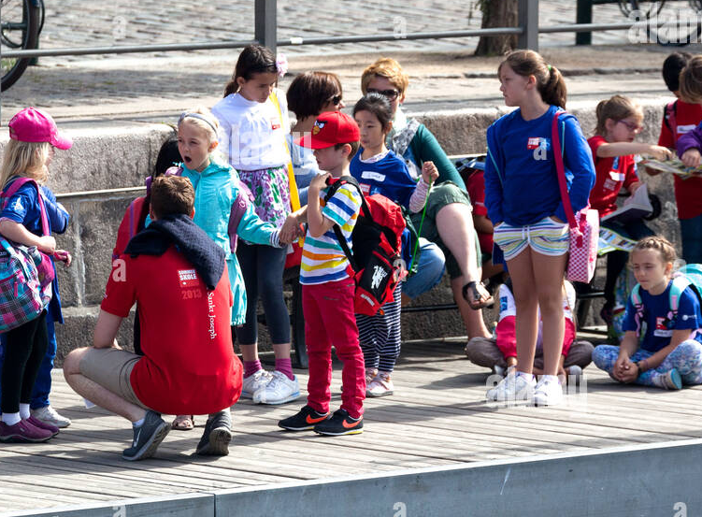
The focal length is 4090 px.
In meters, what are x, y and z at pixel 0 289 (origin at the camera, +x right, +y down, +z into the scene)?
(-1.28, 0.11, 14.96)

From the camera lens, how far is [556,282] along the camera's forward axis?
16.2 m

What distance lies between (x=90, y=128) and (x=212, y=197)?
9.12 ft

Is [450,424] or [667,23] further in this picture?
[667,23]

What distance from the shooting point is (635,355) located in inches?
687

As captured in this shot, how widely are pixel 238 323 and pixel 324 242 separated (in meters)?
0.64

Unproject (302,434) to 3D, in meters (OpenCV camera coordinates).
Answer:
(-0.18, 0.66, 15.35)

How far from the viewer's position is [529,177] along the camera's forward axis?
52.4 ft

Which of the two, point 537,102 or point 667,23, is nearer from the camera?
point 537,102

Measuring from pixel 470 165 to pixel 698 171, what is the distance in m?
1.10

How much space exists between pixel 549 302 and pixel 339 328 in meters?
1.24

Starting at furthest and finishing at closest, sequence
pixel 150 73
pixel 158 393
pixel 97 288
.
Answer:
pixel 150 73, pixel 97 288, pixel 158 393

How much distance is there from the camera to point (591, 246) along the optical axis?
1670 centimetres

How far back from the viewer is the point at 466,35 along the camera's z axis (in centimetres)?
1977

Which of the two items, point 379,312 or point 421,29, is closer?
point 379,312

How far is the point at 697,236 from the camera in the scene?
1909 cm

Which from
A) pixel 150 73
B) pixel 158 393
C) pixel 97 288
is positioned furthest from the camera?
pixel 150 73

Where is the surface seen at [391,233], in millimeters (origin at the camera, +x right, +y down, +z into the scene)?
(157, -99, 15984)

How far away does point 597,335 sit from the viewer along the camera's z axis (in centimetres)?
1971

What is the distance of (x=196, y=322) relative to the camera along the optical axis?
1440cm

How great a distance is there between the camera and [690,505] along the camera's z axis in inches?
571

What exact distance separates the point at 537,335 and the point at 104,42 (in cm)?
727

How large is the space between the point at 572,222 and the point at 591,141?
8.79 ft
